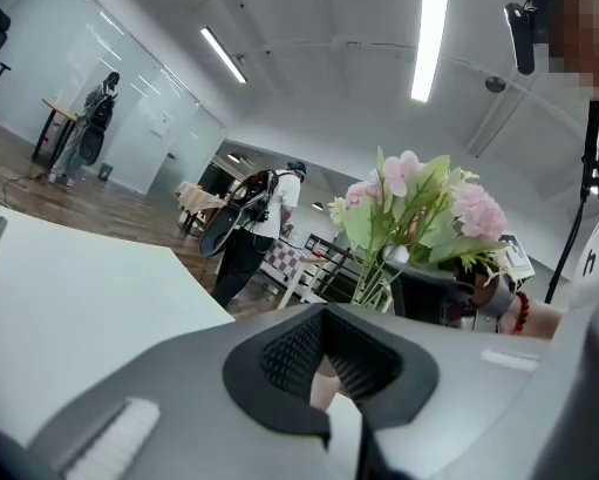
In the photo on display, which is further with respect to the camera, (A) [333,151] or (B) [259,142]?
(B) [259,142]

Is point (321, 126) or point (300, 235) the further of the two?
point (321, 126)

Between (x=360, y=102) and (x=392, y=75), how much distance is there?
0.95 m

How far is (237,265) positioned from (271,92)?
14.300 feet

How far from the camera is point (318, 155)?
3.08m

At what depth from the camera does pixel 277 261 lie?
177.5cm

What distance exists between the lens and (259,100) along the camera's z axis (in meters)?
3.86

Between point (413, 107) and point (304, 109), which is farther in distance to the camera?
point (304, 109)

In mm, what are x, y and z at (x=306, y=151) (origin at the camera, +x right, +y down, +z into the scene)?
(104, -1713, 3193)

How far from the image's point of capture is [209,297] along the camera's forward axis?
38.8cm

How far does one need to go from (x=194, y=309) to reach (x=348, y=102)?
399.3 cm

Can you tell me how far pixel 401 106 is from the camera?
2255 mm

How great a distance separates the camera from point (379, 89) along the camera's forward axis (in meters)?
2.22

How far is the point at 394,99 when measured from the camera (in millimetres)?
2216

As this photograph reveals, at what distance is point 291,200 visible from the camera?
1.39 m

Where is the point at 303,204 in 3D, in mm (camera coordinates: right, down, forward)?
(96, -1085, 5394)

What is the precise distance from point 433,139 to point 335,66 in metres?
2.17

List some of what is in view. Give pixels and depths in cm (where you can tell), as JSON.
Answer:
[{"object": "person", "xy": [249, 231], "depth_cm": 140.9}, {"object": "flowers", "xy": [417, 208]}]
